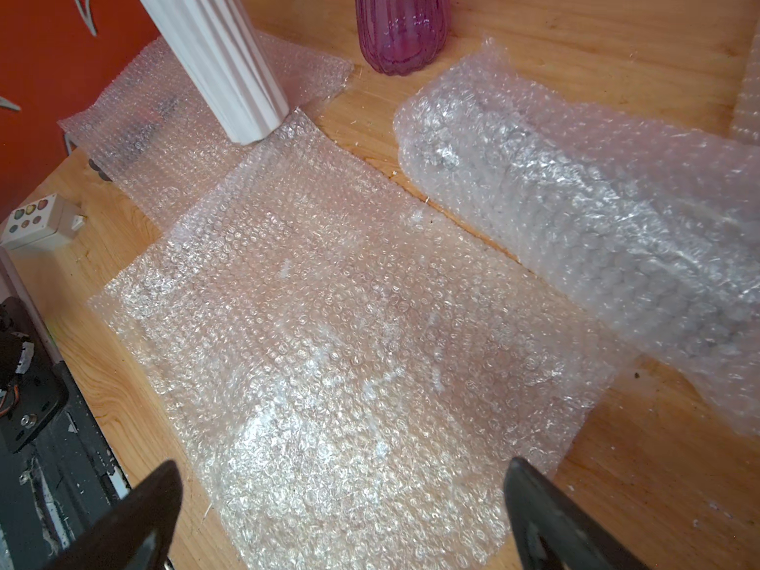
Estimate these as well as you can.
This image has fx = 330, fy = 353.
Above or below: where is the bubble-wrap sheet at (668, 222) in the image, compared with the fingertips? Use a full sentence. The bubble-wrap sheet at (668, 222) appears above the fingertips in the image.
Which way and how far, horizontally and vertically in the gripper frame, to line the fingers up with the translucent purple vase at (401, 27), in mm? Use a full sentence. It's 61 mm right and 167 mm up in the gripper's frame.
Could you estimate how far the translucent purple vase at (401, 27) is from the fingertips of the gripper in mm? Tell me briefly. Something like 436 mm.
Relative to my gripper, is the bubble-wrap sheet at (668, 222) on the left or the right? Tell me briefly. Easy: right.
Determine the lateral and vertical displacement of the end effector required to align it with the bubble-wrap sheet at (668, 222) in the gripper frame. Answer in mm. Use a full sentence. It's 160 mm right and 42 mm up in the gripper's frame.
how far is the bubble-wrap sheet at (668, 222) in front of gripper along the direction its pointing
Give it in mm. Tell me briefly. Roughly 100 mm.
